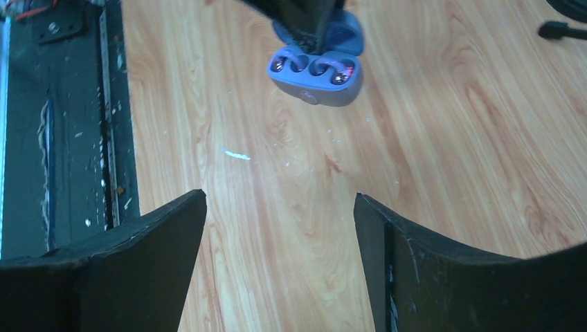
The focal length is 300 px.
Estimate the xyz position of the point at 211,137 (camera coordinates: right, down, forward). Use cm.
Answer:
(-8.5, -2.9, 31.8)

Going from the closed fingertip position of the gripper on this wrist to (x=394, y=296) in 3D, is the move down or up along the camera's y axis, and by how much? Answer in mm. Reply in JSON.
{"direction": "down", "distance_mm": 22}

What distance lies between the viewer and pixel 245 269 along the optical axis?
0.910 ft

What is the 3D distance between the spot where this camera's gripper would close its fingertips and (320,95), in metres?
0.070

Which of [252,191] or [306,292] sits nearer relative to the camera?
[306,292]

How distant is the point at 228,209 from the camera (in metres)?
0.295

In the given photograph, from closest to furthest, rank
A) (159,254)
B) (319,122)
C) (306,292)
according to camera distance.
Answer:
(159,254) < (306,292) < (319,122)

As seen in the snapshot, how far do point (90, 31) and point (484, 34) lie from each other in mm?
469

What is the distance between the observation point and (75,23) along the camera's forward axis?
37.9 cm

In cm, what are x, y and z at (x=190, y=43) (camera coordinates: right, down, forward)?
(-12.1, -14.5, 35.5)

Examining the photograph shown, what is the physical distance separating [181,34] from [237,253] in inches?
10.61

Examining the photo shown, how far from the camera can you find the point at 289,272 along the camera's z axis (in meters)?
0.271

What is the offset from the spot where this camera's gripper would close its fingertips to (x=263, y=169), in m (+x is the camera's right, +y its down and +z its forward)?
(-0.021, -0.012, 0.152)

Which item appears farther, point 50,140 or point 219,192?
point 50,140

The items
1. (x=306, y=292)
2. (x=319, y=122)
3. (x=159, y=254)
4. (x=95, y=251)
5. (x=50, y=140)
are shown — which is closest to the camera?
(x=95, y=251)

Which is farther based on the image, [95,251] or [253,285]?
[253,285]

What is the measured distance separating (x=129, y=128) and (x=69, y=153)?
73 mm

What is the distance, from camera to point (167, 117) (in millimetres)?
332

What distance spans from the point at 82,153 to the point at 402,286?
371 mm

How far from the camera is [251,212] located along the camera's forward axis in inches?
11.45

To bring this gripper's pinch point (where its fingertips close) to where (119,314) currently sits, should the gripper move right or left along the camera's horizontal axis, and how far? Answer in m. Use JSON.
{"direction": "left", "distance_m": 0.038}

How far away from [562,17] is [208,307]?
0.454 m

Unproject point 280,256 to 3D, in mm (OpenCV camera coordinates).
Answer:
(-9, 86, 276)

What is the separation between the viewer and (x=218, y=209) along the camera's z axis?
296 mm

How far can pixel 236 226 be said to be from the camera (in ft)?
0.948

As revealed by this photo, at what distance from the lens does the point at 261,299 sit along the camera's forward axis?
0.269 meters

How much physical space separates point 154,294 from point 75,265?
0.040 m
